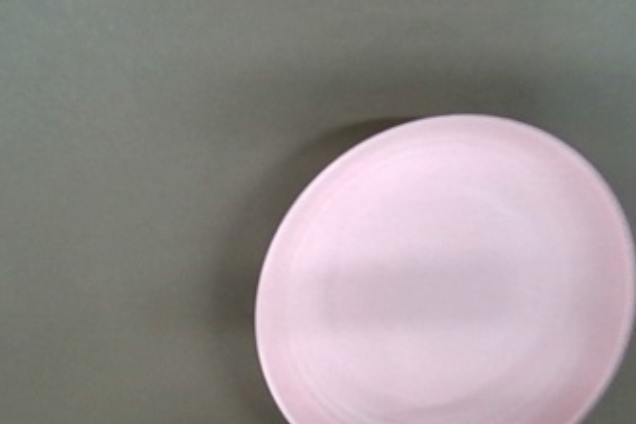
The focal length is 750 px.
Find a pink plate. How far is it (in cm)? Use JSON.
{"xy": [444, 309], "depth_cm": 40.1}
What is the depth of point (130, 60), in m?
0.34
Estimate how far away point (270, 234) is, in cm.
38.1
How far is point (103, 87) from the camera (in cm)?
34.7
